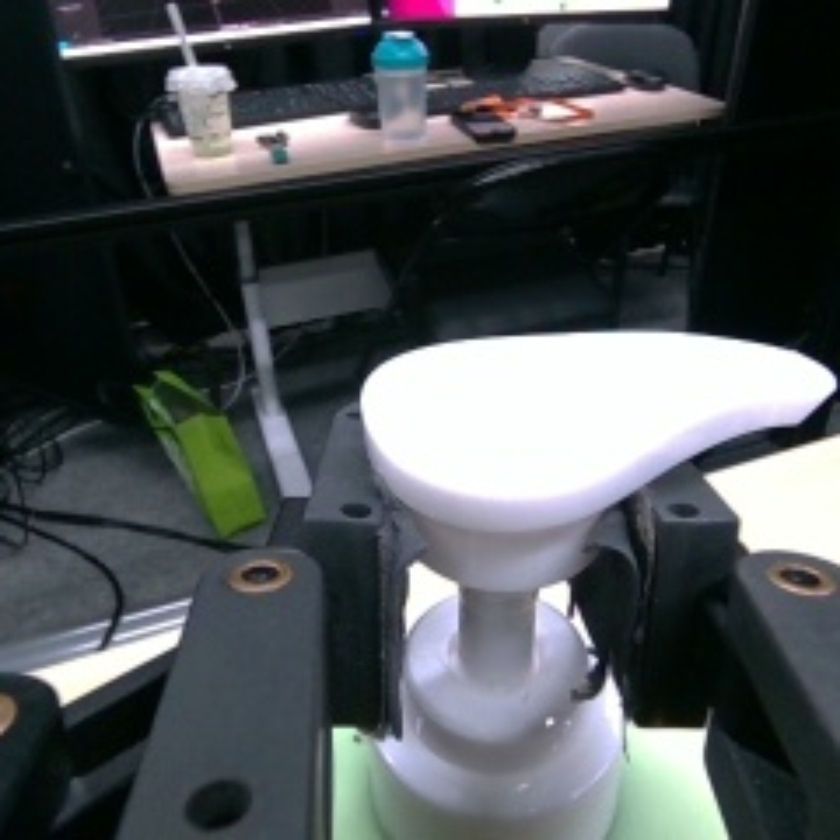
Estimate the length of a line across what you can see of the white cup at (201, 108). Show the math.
Physical span ≈ 12.8 cm
Edges: (201, 68), (201, 155)
Span in the image = 155 - 68 = 87 px
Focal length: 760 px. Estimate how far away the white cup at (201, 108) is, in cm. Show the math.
Depth = focal length × physical span / span in the image = 760 × 12.8 / 87 = 111.8 cm
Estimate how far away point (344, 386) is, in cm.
197.0
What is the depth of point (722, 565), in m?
0.08
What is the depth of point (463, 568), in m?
0.09
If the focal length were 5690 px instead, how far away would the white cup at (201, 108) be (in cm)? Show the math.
Depth = focal length × physical span / span in the image = 5690 × 12.8 / 87 = 837.1 cm
